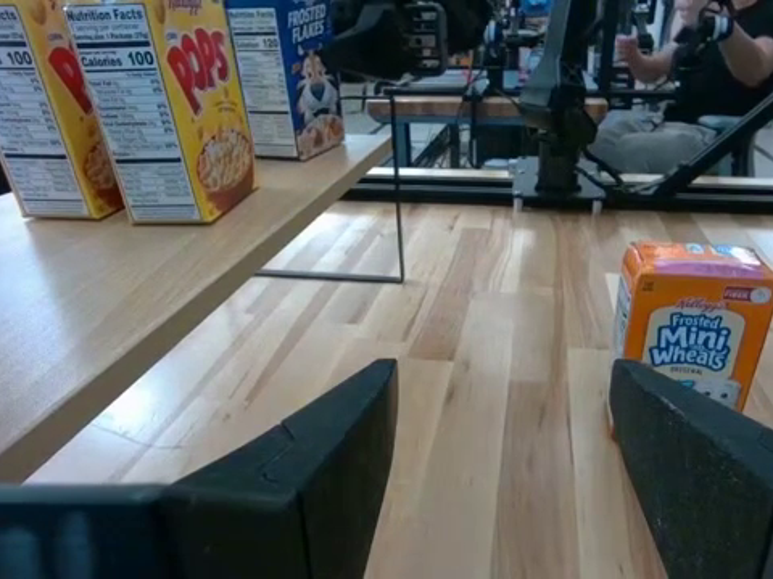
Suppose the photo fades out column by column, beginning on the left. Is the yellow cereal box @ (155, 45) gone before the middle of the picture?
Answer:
Yes
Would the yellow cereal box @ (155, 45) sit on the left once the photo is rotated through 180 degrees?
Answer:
No
